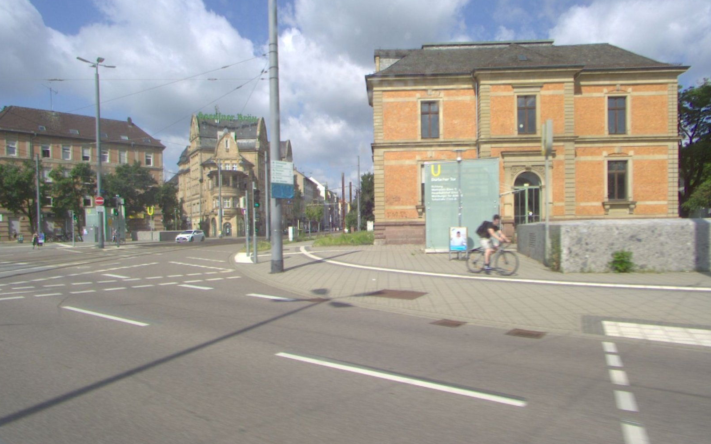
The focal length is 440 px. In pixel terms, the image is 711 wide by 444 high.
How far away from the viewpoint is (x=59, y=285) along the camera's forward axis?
12054 millimetres

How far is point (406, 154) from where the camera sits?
29.3 meters

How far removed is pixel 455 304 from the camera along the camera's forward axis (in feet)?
29.0

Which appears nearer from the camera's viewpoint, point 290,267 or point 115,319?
point 115,319

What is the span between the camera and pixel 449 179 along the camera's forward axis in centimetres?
2029

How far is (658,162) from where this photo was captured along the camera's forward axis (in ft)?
92.5

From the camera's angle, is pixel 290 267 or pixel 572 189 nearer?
pixel 290 267

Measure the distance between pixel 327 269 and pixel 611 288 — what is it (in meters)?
9.06

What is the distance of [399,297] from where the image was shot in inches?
388

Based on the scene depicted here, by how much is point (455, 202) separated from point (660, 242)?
30.8 feet

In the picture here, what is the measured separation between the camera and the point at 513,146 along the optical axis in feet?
92.2

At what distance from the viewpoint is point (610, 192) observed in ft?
109

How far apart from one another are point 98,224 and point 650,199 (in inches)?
2295

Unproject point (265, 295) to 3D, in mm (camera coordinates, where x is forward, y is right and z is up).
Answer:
(10491, -2147, -1693)

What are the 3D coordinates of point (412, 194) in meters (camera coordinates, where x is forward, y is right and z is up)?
(29.30, 3.85, 1.75)

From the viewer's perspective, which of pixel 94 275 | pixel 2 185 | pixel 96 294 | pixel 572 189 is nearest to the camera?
pixel 96 294

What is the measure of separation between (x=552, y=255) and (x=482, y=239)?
2.37m

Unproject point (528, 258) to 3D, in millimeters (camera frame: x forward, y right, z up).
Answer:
(16931, 6800, -1376)

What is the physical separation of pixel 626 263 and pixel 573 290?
330cm

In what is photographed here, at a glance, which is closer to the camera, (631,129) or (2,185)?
(631,129)

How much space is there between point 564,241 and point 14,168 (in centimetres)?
6774

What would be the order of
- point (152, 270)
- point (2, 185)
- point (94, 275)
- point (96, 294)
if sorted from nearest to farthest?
point (96, 294)
point (94, 275)
point (152, 270)
point (2, 185)

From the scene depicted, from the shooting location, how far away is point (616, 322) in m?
7.00
